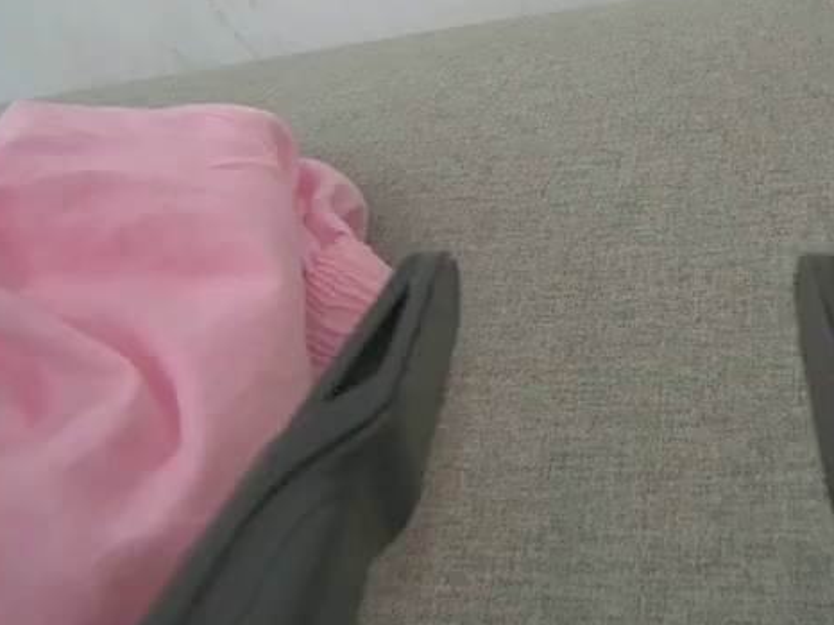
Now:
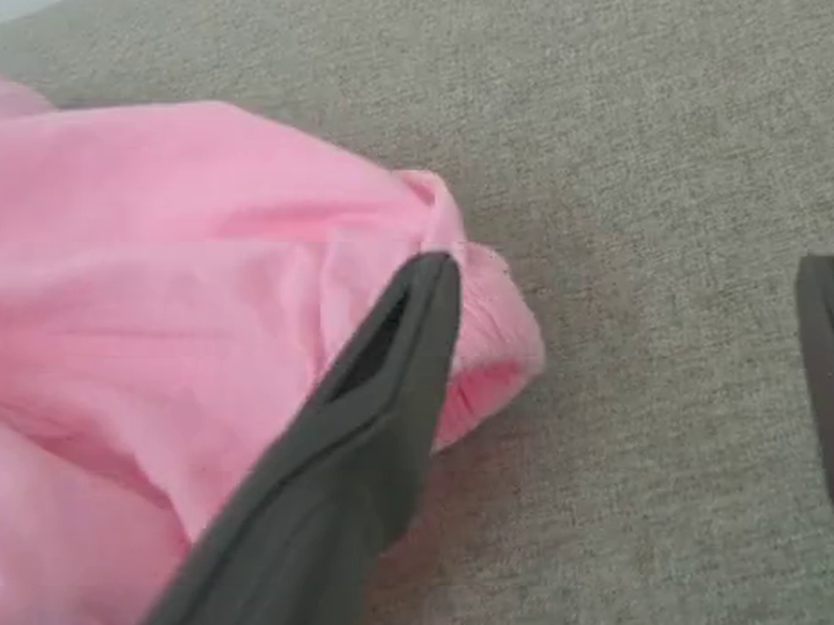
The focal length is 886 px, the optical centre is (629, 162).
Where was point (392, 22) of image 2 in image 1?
[813, 82]
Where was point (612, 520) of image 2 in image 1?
out of view
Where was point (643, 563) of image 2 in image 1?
out of view
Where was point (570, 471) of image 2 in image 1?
out of view
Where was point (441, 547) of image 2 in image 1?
out of view
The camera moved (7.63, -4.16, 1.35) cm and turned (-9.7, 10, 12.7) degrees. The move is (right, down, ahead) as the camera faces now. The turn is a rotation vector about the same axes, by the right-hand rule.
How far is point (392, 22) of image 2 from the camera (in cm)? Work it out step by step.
Same point in image 1: (813, 82)
Lens distortion: small
Without the rotation = (813, 82) rotated by (9.7, -10, -12.7) degrees = (621, -92)
Shift in x = 621 − 392 = 229 px
Pixels from centre = 621 − 629 = -8 px
Depth = (focal length × move right − pixels from centre × move ahead) ÷ shift = (886 × 7.63 − (-8) × 1.35) ÷ 229 = (6760.18 − (-10.8)) ÷ 229 = 6770.98 ÷ 229 = 29.6 cm
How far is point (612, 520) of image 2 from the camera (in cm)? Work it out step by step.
Same point in image 1: out of view, so can't triangulate
Estimated depth ≈ 16.8 cm
